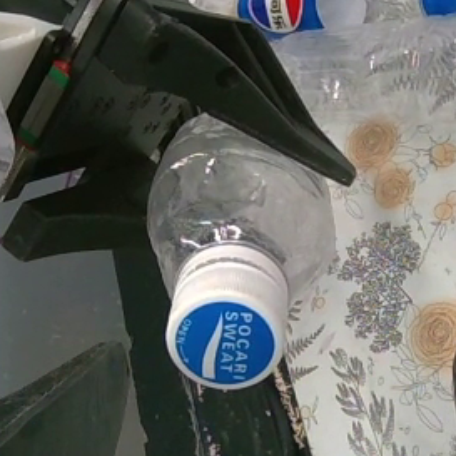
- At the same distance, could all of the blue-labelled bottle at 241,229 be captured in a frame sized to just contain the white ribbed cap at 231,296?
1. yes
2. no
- 2.
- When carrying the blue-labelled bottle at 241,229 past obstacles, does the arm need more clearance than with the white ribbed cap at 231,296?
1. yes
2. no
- 1.
